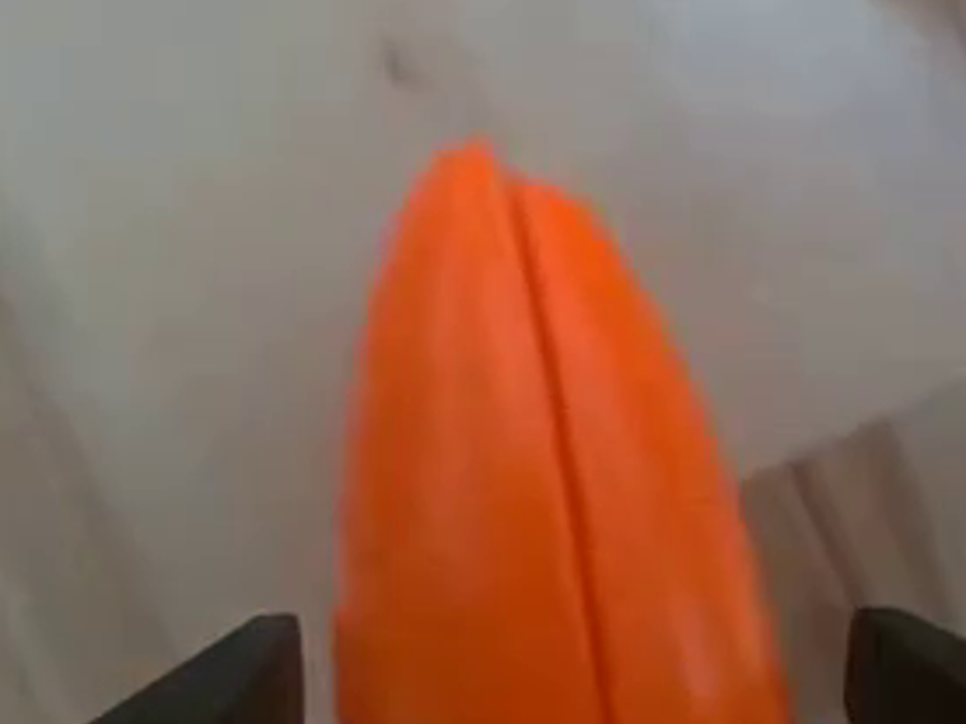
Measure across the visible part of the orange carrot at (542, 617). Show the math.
Actual size ≈ 3.4 cm
Edge pixels: (335, 636), (764, 597)
Size in pixels = √((764 - 335)² + (636 - 597)²) = 431 px
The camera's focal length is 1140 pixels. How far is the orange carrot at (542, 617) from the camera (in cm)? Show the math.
Depth = focal length · actual size / size in pixels = 1140 · 3.4 / 431 = 9.0 cm
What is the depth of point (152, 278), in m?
0.11
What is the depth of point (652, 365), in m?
0.09
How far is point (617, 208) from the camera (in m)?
0.11
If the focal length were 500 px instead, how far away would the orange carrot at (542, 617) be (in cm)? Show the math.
Depth = focal length · actual size / size in pixels = 500 · 3.4 / 431 = 3.9 cm
